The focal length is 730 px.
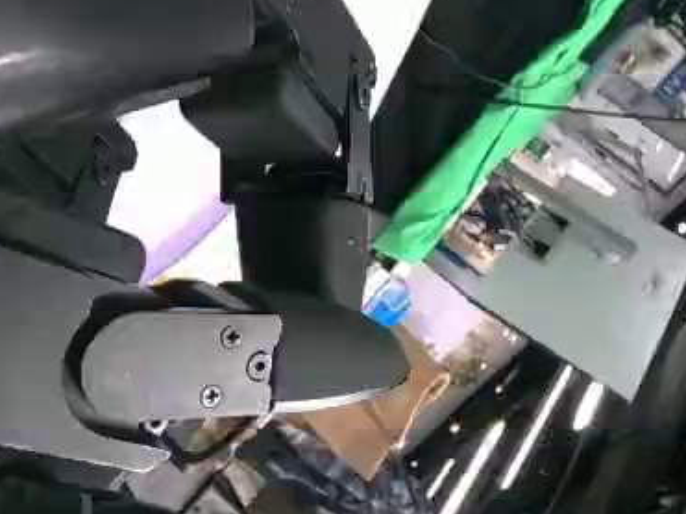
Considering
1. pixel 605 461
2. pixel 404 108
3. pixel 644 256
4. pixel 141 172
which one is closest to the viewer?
pixel 141 172

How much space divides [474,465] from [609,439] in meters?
1.11

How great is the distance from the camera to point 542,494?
5.11 metres

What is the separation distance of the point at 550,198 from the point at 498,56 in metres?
0.74

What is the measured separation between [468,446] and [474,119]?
17.104ft

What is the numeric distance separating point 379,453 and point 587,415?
150.72 inches

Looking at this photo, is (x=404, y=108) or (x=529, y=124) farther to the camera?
(x=529, y=124)

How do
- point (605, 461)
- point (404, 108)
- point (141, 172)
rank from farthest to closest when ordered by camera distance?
1. point (605, 461)
2. point (404, 108)
3. point (141, 172)

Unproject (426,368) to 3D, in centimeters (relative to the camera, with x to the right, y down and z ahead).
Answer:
(17.5, 24.1, 159.6)

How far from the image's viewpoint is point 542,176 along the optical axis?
5.240 ft

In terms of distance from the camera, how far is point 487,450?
548.5cm

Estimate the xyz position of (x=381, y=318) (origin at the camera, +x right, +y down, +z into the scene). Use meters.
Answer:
(0.076, 0.127, 1.510)

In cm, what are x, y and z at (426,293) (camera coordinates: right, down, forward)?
(70.7, 31.4, 647.2)

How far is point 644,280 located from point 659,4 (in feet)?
1.75

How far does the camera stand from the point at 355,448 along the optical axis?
1.56 metres

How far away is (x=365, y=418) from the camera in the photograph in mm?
1571

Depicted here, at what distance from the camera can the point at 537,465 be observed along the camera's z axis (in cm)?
525.0

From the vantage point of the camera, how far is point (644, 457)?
429.8 cm

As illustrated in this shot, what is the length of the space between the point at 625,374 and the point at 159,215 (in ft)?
3.76

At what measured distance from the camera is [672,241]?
1.57 m

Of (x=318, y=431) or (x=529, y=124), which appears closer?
(x=529, y=124)

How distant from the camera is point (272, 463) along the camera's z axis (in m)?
2.04

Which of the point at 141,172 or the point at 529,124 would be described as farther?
the point at 529,124
